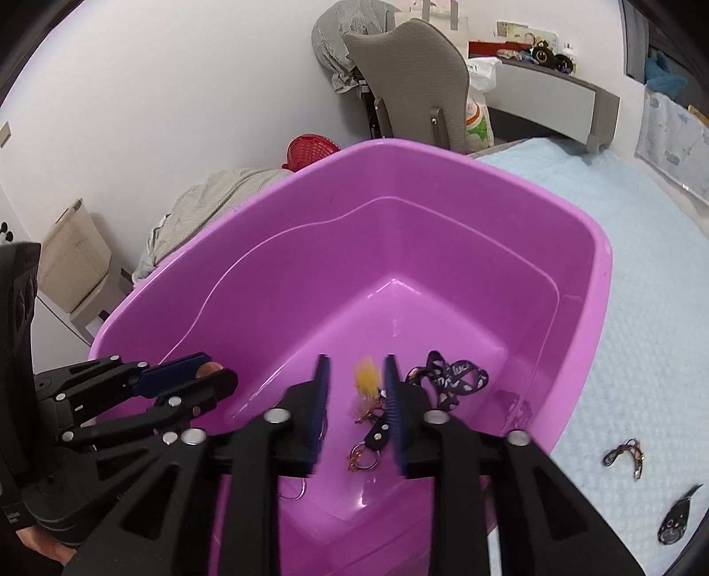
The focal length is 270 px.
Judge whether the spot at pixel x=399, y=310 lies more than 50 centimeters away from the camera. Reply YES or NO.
NO

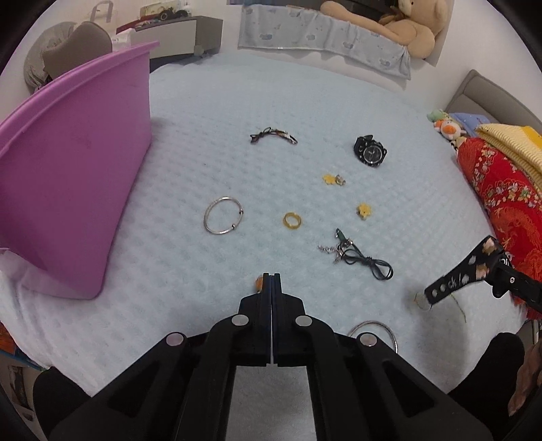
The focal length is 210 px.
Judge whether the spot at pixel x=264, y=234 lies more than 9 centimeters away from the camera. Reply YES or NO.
YES

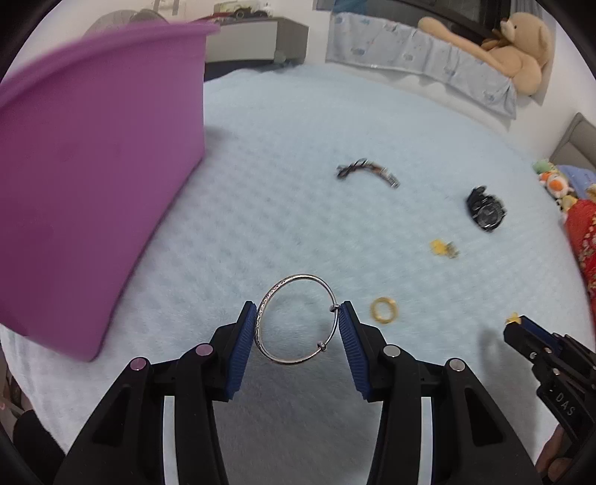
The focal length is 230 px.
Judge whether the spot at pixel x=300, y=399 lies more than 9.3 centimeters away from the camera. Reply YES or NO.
YES

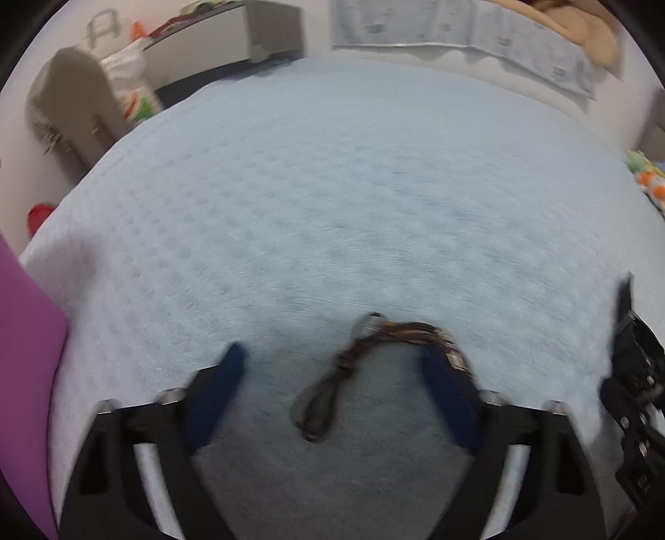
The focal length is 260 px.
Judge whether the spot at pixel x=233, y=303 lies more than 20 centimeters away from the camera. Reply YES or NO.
NO

